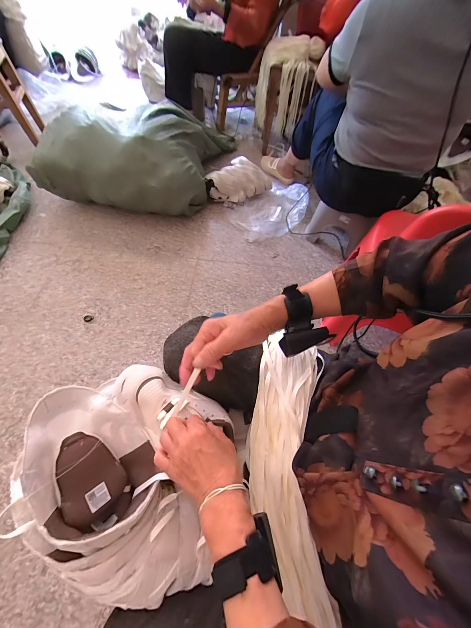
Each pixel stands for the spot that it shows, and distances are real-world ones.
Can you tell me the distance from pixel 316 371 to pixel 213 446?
0.211 meters

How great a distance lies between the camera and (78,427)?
362 millimetres

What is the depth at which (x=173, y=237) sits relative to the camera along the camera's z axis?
1174 millimetres

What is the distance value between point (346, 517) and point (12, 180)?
1766 millimetres

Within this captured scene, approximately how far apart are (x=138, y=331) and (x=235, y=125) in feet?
5.469

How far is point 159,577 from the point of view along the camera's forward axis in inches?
12.28

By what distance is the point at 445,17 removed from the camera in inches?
23.84

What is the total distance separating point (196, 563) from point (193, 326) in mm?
335

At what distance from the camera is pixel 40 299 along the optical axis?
3.232 ft

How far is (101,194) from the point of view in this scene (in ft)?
3.604

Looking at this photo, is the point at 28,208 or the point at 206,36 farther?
the point at 206,36

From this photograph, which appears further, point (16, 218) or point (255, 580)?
point (16, 218)

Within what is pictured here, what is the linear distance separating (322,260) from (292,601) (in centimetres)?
108.0

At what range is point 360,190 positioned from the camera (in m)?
0.901

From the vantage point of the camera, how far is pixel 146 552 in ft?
1.025

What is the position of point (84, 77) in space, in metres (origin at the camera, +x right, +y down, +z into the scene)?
(-1.189, -1.870, 1.999)

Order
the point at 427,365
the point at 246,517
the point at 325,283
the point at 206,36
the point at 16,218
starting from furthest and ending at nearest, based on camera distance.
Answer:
the point at 206,36, the point at 16,218, the point at 325,283, the point at 246,517, the point at 427,365

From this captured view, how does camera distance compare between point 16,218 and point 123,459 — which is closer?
point 123,459

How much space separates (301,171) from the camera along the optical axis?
56.91 inches

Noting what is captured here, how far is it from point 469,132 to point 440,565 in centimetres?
184.9

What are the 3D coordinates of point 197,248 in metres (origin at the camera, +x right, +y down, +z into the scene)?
(-0.171, -0.297, 1.143)

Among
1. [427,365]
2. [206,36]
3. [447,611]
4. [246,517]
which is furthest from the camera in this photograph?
[206,36]

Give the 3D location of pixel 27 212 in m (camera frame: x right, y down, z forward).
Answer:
(-0.989, -0.485, 1.206)
